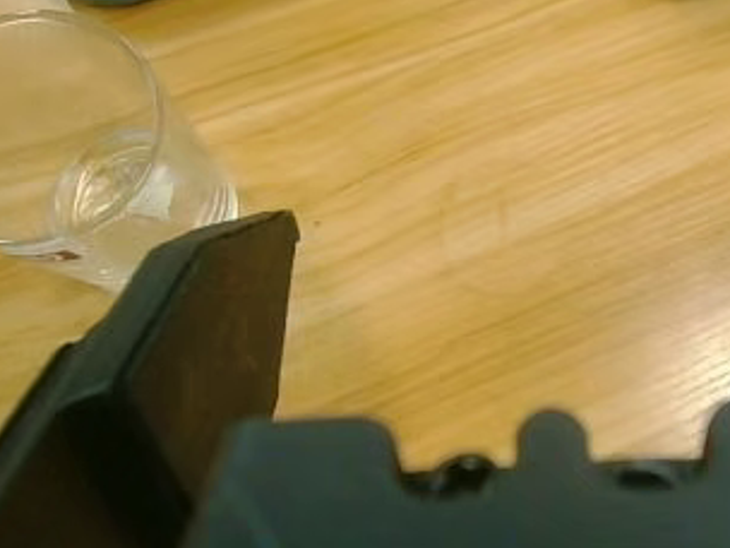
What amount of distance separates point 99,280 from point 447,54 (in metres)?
0.161

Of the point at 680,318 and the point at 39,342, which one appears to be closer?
the point at 680,318

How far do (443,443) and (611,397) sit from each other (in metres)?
0.068

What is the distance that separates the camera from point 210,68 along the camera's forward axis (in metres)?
0.317

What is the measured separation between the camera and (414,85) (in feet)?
1.007

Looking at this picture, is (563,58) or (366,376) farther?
(563,58)

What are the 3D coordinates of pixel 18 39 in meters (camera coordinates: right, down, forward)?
(-0.100, -0.069, 0.238)

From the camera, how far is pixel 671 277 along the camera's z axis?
27.6 centimetres

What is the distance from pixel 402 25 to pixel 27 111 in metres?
0.144

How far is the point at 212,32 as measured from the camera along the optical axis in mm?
321

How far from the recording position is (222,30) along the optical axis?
0.321 metres

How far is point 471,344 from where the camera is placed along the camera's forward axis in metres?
0.280

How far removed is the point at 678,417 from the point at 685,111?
0.435 ft

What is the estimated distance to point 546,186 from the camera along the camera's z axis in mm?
291

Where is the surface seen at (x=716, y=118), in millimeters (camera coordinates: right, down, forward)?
(152, -69, 289)

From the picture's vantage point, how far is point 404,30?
0.313 metres

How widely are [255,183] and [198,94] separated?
0.045 m

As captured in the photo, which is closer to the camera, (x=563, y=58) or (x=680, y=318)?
(x=680, y=318)

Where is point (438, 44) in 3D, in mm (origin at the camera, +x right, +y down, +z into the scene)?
(31, -100, 310)

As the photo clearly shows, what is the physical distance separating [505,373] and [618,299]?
5.5cm

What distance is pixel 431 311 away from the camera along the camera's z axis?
0.285 m
